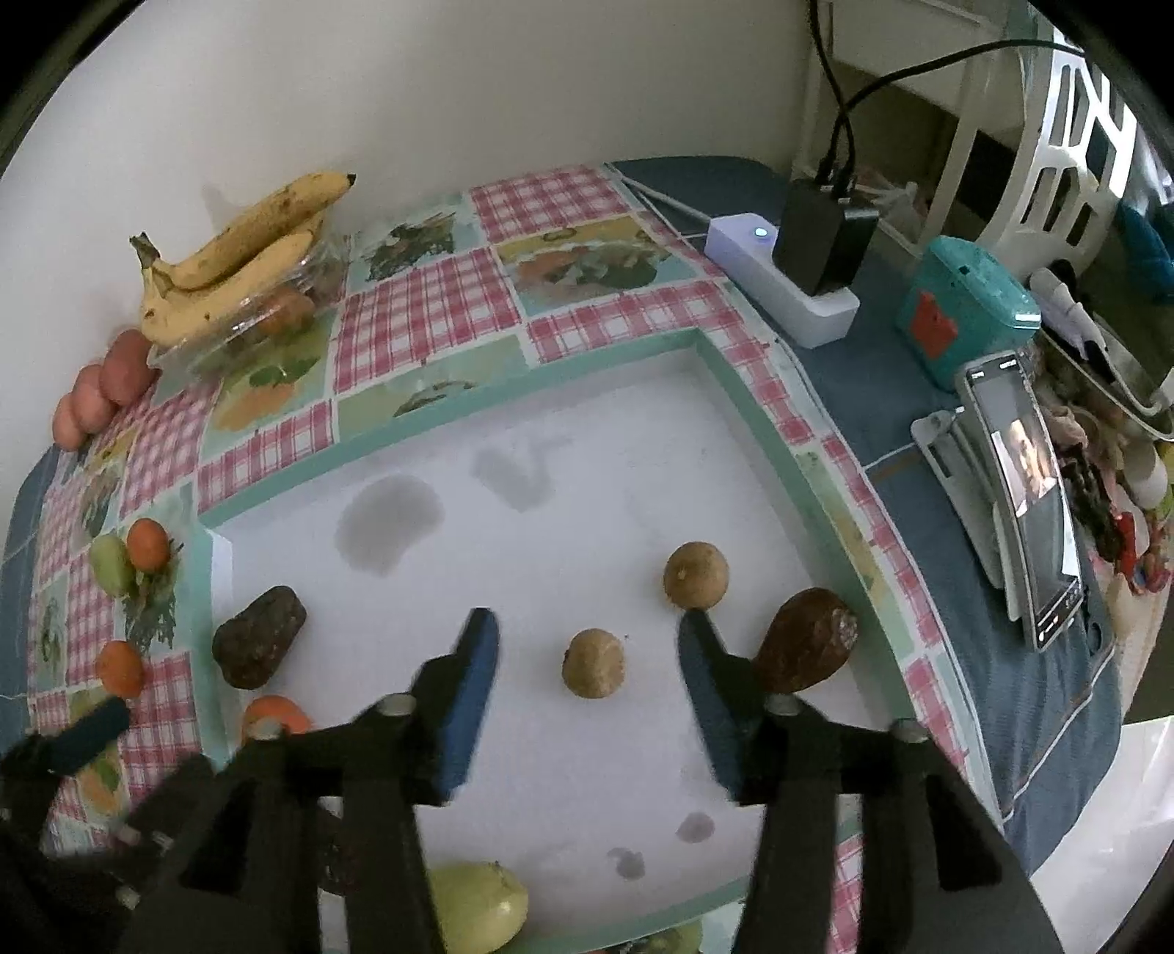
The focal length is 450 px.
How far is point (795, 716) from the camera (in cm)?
6.8
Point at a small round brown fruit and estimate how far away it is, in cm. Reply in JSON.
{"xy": [593, 663], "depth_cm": 15.3}
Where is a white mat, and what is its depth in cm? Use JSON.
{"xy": [588, 456], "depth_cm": 21.3}
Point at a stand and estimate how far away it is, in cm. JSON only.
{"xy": [970, 511], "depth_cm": 18.6}
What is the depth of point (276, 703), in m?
0.147
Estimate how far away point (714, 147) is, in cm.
37.7
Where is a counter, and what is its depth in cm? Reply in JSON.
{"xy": [902, 412], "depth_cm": 22.1}
